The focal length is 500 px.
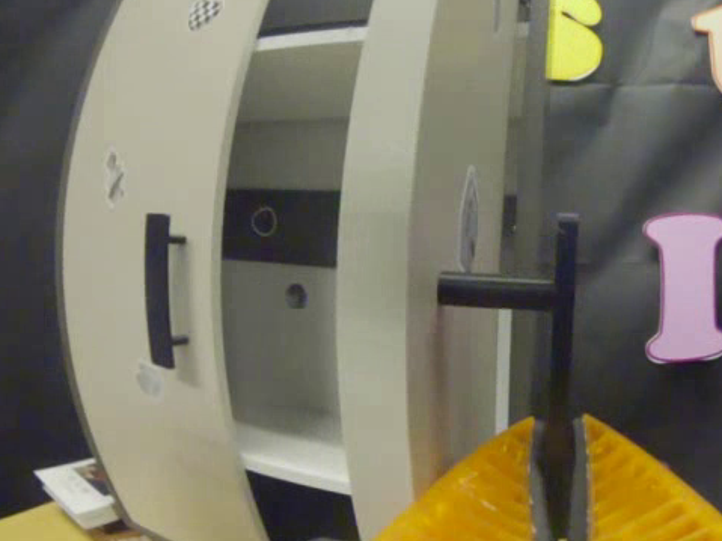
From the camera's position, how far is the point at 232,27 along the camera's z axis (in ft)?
0.60

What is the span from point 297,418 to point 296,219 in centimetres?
14.9

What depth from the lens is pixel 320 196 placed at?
328mm

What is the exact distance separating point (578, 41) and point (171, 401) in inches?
16.12

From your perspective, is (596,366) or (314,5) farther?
(596,366)

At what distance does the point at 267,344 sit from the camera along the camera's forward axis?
348 mm

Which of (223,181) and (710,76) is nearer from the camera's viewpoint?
(223,181)

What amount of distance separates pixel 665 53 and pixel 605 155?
129mm

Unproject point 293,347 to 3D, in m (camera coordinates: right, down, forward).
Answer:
(-0.052, 0.062, 0.346)

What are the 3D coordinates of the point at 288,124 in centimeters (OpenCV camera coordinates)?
(-5.6, -11.0, 32.3)

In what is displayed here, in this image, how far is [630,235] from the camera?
345 mm

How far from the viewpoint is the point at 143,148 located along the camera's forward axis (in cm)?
20.0

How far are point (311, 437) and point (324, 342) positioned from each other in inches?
3.61

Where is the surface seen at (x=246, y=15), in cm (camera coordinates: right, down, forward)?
(-6.1, -11.8, 18.1)

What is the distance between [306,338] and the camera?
34.3cm

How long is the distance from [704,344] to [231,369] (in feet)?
1.25

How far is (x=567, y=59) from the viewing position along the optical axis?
33.8cm

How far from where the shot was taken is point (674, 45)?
0.32m

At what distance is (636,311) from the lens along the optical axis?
347 millimetres

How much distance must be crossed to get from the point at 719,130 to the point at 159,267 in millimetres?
417
